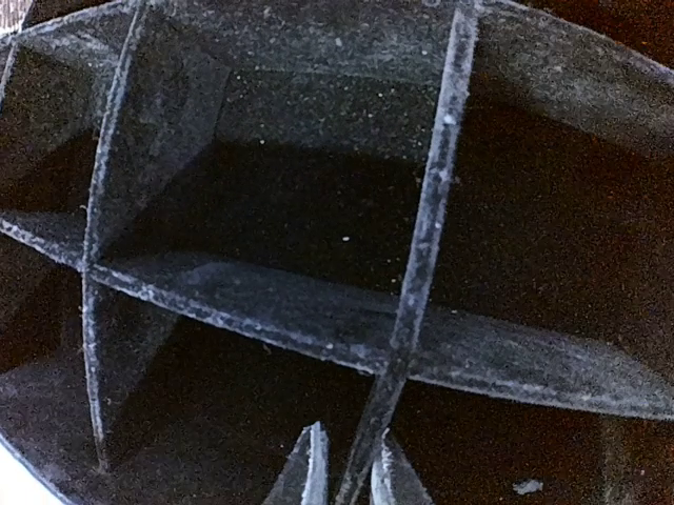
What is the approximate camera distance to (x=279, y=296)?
0.09 m

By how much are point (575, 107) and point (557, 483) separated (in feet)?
0.46

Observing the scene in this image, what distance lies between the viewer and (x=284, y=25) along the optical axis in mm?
85

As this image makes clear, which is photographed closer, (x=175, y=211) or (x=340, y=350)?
(x=340, y=350)

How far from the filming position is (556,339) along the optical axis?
9.9 cm

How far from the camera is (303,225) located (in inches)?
4.81

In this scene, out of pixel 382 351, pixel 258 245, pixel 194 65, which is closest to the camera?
pixel 382 351

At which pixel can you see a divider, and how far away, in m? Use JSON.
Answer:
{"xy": [421, 274], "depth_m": 0.062}

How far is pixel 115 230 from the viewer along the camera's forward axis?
0.281ft

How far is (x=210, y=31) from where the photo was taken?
0.289 feet

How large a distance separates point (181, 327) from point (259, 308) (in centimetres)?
6.4

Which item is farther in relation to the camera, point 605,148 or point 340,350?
point 605,148

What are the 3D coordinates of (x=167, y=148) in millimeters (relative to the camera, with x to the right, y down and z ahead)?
(-55, -32, 100)

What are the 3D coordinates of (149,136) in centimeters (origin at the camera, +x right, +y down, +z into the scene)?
(-5.6, -3.3, 9.0)

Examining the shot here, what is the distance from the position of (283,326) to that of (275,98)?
8.5 centimetres

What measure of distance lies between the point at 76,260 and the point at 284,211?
7.1cm

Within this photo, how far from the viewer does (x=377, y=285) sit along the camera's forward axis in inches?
4.71

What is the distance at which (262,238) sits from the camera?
125 mm
